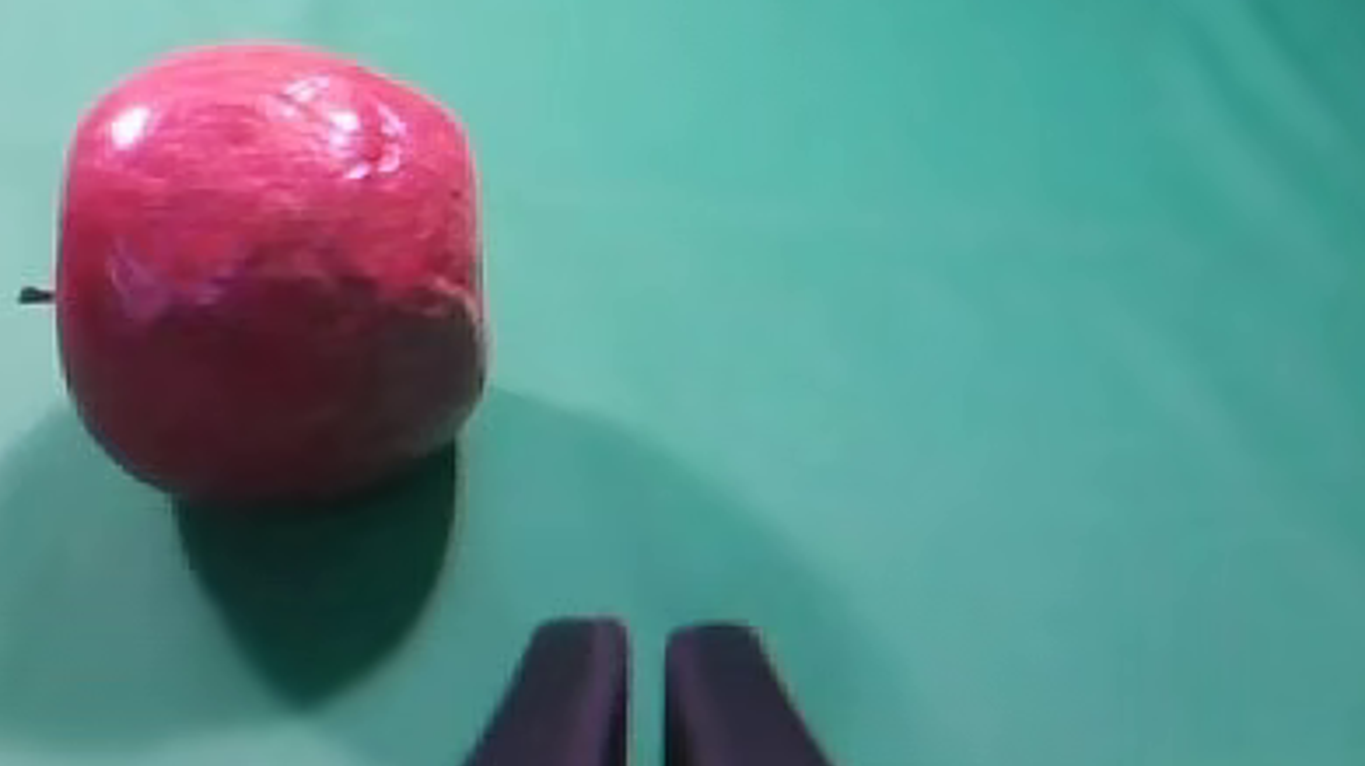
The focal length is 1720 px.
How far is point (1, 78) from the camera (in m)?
0.416
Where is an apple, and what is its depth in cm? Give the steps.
Pixel: (264, 274)
Edge pixels: (271, 47), (271, 501)
Span in the image = 501 - 47 = 454 px
Physical span ≈ 7.7 cm
Depth = focal length × physical span / span in the image = 1720 × 7.7 / 454 = 29.2 cm
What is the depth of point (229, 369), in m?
0.270
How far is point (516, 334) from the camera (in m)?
0.357
